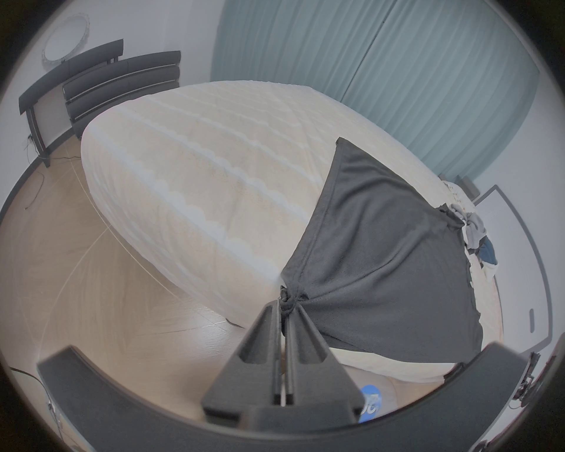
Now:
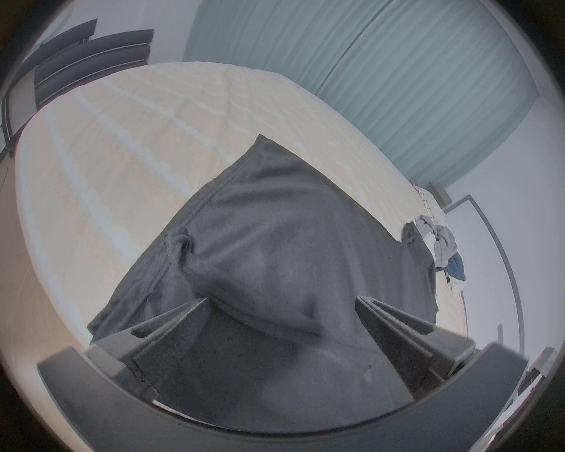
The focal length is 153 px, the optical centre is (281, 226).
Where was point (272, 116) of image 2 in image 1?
[328, 128]
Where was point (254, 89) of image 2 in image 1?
[303, 104]
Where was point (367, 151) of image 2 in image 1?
[398, 151]
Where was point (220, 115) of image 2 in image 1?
[297, 127]
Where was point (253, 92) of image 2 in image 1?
[304, 108]
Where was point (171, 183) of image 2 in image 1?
[297, 170]
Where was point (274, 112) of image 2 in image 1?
[327, 124]
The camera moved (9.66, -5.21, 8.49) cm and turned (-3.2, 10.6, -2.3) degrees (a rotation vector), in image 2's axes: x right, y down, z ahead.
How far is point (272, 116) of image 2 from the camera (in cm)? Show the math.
In image 1: (328, 128)
Lens distortion: too large to triangulate
Depth ≈ 30.3 cm
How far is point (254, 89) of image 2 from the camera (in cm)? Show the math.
In image 1: (303, 104)
Lens distortion: too large to triangulate
Depth ≈ 37.2 cm
